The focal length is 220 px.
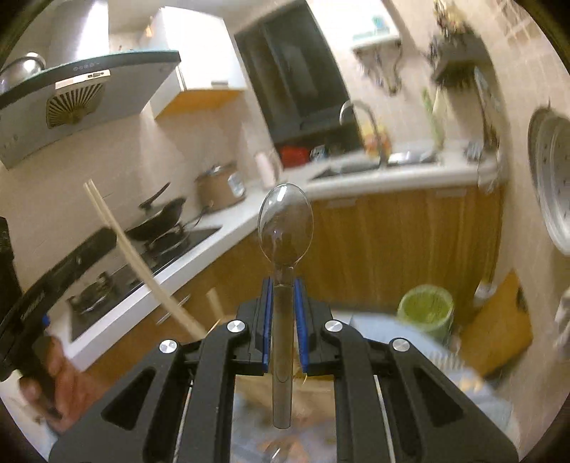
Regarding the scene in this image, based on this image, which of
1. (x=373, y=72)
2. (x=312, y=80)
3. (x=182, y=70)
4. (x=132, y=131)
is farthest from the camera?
(x=312, y=80)

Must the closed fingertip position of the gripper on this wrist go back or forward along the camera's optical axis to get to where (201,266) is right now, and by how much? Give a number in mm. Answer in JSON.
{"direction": "forward", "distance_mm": 547}

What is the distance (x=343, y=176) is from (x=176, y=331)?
38.27 inches

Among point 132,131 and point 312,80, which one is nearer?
point 132,131

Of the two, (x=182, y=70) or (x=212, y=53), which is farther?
(x=212, y=53)

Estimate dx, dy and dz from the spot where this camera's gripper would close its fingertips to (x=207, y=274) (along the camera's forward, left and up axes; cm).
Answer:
(58.2, 26.4, -10.9)

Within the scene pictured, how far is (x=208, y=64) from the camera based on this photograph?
0.951 meters

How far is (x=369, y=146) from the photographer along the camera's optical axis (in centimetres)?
123.8

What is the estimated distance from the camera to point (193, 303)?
653 mm

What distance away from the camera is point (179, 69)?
0.807 m

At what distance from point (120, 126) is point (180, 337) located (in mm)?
1142

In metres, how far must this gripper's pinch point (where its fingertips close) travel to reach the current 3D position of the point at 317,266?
1.149

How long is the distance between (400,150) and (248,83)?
1.229 m

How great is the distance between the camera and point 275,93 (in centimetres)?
149.7

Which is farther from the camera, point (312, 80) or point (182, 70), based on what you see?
point (312, 80)

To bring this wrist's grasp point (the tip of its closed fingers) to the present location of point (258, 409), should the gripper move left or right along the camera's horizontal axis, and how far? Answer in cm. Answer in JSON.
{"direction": "left", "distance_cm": 4.2}

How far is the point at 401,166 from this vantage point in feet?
3.003

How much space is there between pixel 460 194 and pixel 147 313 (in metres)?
1.181

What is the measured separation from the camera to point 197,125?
131.0 centimetres

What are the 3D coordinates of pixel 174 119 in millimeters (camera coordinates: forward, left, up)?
(1165, 713, 735)

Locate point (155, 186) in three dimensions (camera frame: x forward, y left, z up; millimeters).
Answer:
(1085, 738, 259)

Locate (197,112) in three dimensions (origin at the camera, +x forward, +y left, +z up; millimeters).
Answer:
(1302, 614, 847)

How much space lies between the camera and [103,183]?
32.41 inches

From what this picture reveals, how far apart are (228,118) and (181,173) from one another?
0.565m

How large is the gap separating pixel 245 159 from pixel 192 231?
0.788m

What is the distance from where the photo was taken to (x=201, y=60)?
90.9cm

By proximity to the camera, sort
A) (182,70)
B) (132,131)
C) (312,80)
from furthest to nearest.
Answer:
(312,80), (132,131), (182,70)
